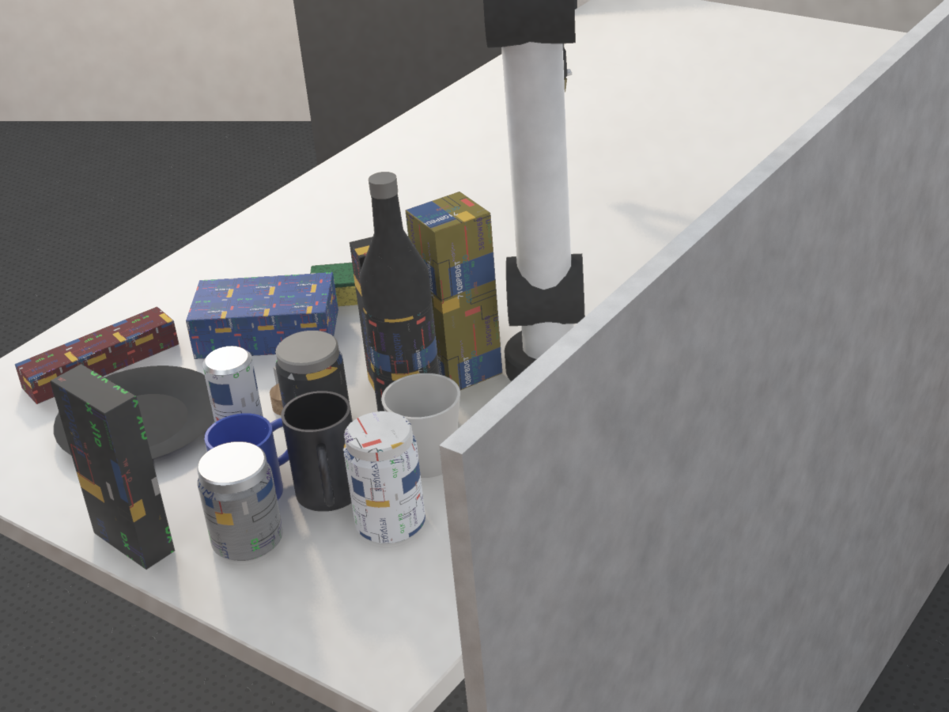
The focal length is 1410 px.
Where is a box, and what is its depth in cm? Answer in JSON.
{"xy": [460, 285], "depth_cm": 159.8}
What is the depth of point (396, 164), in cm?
219.4
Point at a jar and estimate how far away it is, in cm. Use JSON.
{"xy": [384, 477], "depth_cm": 139.6}
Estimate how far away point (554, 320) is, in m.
1.61
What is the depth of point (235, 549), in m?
1.43
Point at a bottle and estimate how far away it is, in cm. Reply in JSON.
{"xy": [395, 294], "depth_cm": 151.2}
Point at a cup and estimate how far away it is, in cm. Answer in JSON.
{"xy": [425, 403], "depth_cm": 156.0}
